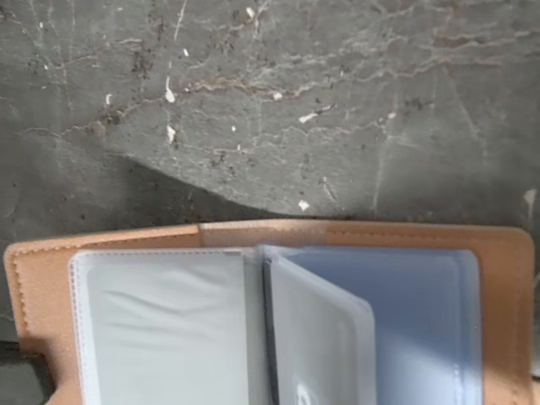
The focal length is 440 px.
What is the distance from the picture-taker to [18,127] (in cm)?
20.0

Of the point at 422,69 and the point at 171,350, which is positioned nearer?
the point at 422,69

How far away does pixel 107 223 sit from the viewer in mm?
184

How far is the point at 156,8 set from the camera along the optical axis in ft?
0.513

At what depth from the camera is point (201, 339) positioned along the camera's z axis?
0.456 ft

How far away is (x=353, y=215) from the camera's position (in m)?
0.134

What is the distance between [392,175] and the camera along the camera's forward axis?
4.96 inches

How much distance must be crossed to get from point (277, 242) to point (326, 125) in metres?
0.039

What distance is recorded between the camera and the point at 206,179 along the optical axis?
0.158 meters

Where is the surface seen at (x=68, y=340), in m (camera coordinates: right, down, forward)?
(-0.065, 0.043, 0.156)

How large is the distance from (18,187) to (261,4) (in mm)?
135

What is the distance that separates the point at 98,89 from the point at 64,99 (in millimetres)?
19

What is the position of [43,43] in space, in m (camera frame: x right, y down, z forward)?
(-0.086, -0.058, 0.185)

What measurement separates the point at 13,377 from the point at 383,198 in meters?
0.125

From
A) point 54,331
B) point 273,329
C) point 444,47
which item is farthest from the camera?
point 54,331

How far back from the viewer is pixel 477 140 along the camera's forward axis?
11.3 centimetres

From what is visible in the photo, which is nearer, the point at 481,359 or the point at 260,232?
the point at 481,359

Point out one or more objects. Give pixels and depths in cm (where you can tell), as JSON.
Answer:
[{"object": "upright sleeve", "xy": [335, 327]}, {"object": "card holder", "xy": [505, 320], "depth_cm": 11.4}]
